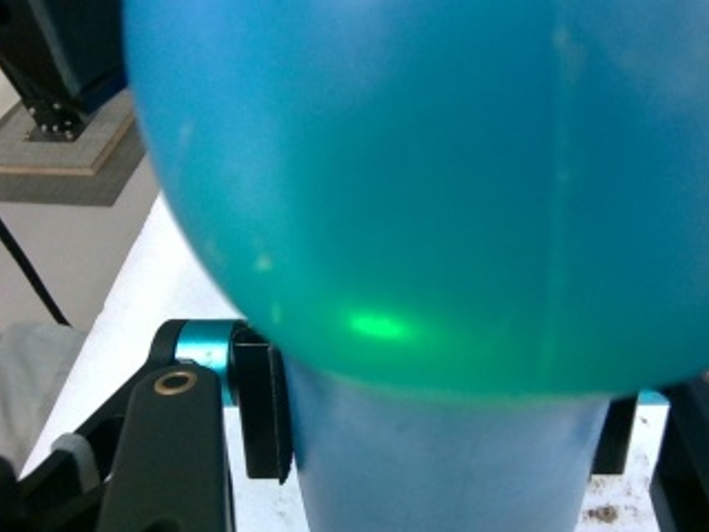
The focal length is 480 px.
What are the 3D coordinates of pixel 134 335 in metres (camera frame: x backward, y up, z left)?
(-0.251, -0.036, 0.113)

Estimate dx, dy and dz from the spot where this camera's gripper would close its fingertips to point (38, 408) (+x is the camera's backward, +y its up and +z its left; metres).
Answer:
(-0.239, -0.097, 0.239)

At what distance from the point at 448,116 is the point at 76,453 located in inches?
2.49

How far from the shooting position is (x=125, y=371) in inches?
9.34

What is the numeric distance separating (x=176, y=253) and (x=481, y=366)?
26.3cm

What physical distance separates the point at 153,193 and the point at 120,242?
0.18 metres

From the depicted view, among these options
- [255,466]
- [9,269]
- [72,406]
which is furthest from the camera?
[9,269]

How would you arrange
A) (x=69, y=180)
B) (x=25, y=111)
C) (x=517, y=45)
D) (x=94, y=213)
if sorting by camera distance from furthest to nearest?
(x=25, y=111)
(x=69, y=180)
(x=94, y=213)
(x=517, y=45)

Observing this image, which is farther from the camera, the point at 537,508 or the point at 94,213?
the point at 94,213

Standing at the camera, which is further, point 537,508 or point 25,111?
point 25,111

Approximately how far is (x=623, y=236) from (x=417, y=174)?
0.070 ft

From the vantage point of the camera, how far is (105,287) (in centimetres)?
111.7

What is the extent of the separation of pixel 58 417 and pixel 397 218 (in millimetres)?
239

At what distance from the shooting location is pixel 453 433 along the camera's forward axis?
6.0 centimetres

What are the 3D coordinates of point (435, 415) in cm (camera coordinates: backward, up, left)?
(-5.8, -1.8, -1.0)

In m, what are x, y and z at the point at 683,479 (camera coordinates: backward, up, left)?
(-0.065, -0.030, -0.046)

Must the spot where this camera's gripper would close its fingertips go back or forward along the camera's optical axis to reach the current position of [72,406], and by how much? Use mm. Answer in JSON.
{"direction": "forward", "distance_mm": 115}

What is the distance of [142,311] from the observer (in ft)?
0.85

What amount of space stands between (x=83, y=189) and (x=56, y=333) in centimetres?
111.5

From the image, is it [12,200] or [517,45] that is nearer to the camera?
[517,45]

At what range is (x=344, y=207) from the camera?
1.85 inches

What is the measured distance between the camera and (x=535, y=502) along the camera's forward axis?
7.1 centimetres

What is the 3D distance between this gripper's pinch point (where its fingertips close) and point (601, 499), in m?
0.14

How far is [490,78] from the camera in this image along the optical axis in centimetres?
4.1

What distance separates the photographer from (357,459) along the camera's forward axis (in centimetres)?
6.9

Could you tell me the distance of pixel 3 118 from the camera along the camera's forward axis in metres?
1.59

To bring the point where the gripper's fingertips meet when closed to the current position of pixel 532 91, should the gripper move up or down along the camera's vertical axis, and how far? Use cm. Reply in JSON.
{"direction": "up", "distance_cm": 2.1}
